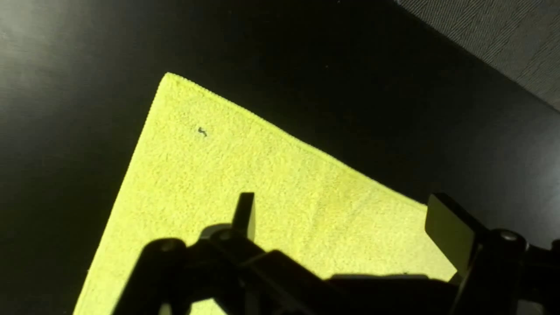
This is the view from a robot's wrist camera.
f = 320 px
Do you think the surface at (358,47) or the surface at (291,197) is closer to the camera?
the surface at (358,47)
Do you think the surface at (110,79) or the surface at (350,225) is closer to the camera?
the surface at (110,79)
Could you check if the surface at (317,162) is closer to the camera than 10 centimeters?
no
Is the gap between the camera and the surface at (497,110) smaller than 50 centimeters?
yes
I need the actual distance from the towel at (188,175) to the surface at (317,162), not the on-screen one. Roughly is fine.
12 centimeters
Tell me the distance between the camera and the towel at (188,175). Roughly is fine.
29 centimeters
